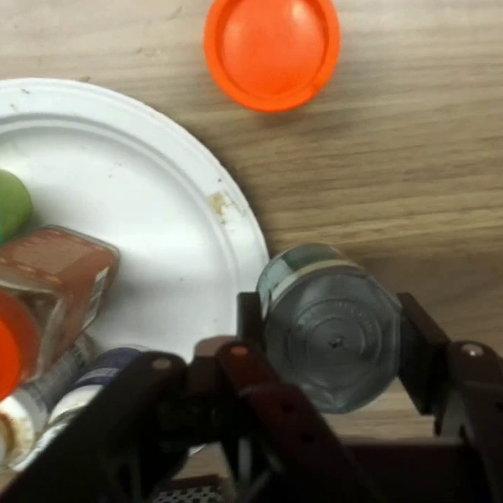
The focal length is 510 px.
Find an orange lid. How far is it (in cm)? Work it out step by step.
Location: (272, 37)
Opposite edges: (205, 56), (337, 56)
Apparent size = 337 - 205 = 132 px
Physical size ≈ 4.9 cm
Distance from the camera = focal length × physical size / apparent size = 510 × 4.9 / 132 = 18.9 cm
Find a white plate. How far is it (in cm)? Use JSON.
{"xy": [126, 182], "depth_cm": 26.2}
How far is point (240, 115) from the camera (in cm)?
25.1
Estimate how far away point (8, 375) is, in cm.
17.8
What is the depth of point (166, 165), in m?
0.246
